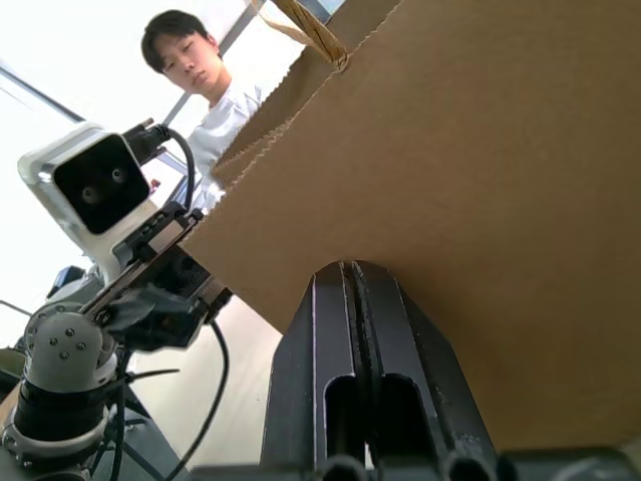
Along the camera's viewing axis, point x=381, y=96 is 8.9 cm out.
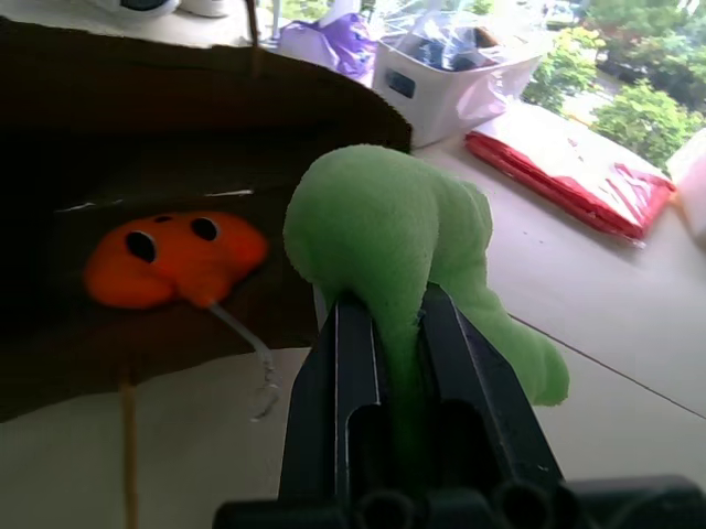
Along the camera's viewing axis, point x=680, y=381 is 33.9 cm out.
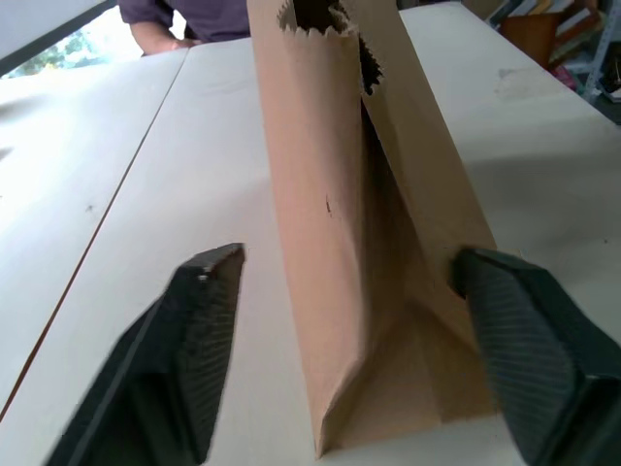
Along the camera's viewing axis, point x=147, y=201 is 29.4 cm out.
